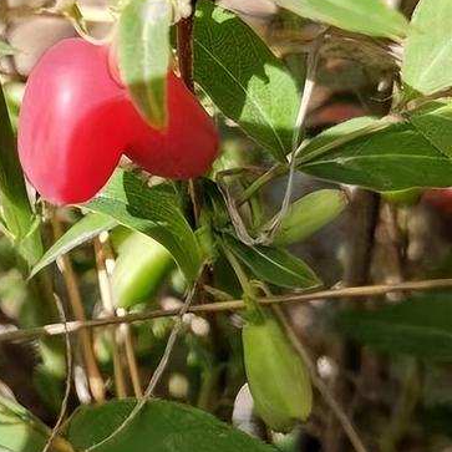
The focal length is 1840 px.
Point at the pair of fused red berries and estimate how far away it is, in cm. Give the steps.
Pixel: (101, 126)
Endpoints: (21, 113), (216, 146)
Apparent size = √((216 − 21)² + (146 − 113)²) = 198 px
Real size ≈ 1.4 cm
Depth = focal length × real size / apparent size = 1840 × 1.4 / 198 = 13.0 cm
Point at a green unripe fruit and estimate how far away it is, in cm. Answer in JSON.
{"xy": [275, 374], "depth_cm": 15.0}
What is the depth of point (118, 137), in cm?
13.0
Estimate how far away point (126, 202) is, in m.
0.148
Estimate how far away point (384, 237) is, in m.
0.198
